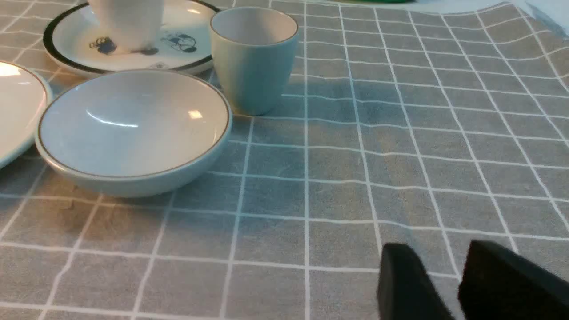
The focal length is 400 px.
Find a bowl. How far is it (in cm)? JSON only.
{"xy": [133, 129], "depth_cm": 32.8}
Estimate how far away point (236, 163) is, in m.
0.32
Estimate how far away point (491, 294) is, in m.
0.10
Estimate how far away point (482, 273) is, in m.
0.10
